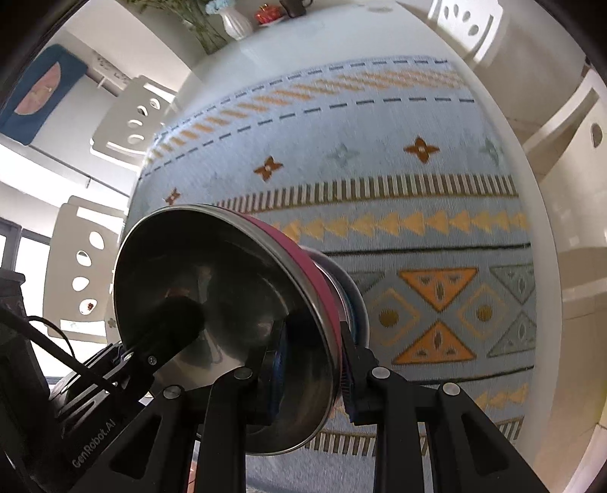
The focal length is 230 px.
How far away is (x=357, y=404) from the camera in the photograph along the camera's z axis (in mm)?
60

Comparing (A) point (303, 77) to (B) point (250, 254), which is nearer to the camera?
(B) point (250, 254)

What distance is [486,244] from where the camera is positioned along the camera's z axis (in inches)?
7.29

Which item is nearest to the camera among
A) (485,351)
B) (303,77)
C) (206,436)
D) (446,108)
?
(206,436)

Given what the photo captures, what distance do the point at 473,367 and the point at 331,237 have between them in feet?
0.652

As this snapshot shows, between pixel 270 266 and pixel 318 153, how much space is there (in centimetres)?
21.1

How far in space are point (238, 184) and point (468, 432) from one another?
342 mm

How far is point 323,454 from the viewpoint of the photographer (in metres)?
0.175

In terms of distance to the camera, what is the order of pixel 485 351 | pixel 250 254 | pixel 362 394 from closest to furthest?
1. pixel 362 394
2. pixel 250 254
3. pixel 485 351

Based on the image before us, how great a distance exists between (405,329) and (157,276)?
20.5 centimetres

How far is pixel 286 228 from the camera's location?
0.267 metres

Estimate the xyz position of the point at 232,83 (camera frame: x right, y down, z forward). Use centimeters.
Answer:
(-16.8, -39.4, 44.2)

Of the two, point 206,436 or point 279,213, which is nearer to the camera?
point 206,436

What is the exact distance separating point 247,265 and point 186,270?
3.9cm

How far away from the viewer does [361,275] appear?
0.223 m

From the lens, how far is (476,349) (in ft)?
0.527

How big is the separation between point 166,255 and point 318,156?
0.740 feet

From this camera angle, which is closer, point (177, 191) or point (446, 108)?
point (446, 108)

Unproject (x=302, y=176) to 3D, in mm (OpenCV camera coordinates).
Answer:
(-1, -87, 281)

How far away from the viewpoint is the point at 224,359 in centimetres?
13.4

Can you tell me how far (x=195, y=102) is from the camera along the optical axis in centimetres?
47.7

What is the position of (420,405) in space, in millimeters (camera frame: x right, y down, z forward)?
(39, 52, 57)

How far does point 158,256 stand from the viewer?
0.372 feet
